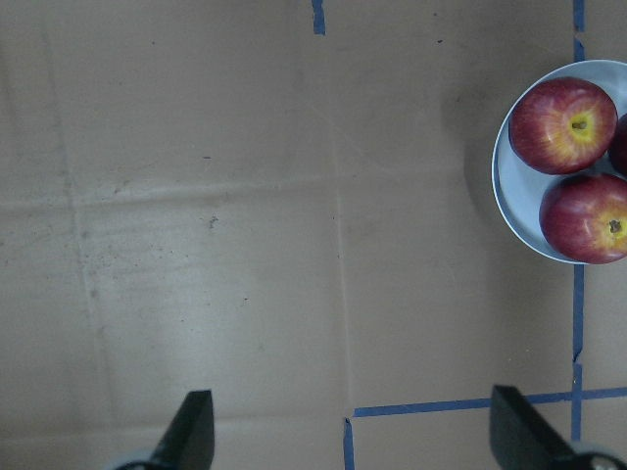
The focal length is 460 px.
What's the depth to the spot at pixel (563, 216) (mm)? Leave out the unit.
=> 380
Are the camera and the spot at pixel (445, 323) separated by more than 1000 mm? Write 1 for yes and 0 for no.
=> 0
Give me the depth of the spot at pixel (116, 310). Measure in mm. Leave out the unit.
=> 446
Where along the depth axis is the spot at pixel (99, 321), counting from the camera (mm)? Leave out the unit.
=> 447
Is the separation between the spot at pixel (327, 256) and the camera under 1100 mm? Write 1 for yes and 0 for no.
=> 1
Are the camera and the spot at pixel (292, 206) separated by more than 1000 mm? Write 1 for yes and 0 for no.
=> 0
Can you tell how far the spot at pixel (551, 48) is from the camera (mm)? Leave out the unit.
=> 410
